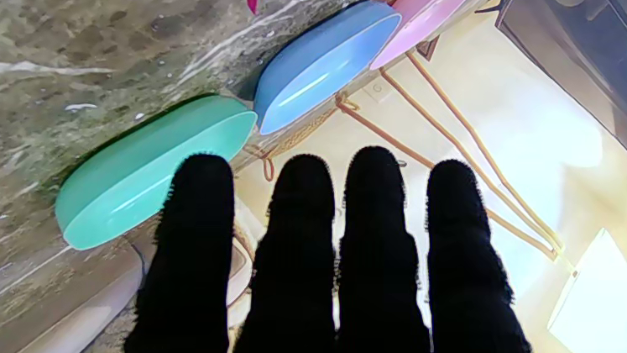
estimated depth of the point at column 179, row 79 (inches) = 9.4
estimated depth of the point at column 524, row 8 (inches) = 36.2
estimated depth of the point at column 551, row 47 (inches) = 35.9
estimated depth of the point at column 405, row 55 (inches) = 31.6
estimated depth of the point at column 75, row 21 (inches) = 6.1
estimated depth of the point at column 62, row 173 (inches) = 9.9
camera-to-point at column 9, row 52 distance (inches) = 5.8
